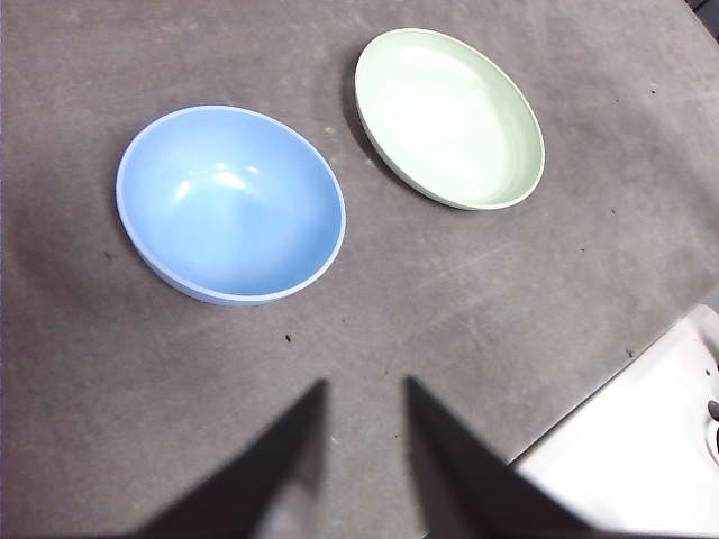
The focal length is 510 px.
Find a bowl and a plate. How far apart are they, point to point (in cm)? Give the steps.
Bowl: at (230, 204), depth ≈ 35.4 cm
Plate: at (448, 118), depth ≈ 49.4 cm
Gap across the image ≈ 20.1 cm
Depth gap = 49.4 − 35.4 = 14.0 cm
Distance = √(gap across the image² + depth gap²) = √(20.1² + 14.0²) = 24.5 cm
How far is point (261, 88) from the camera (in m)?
0.422
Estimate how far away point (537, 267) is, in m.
0.467
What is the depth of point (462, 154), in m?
0.481
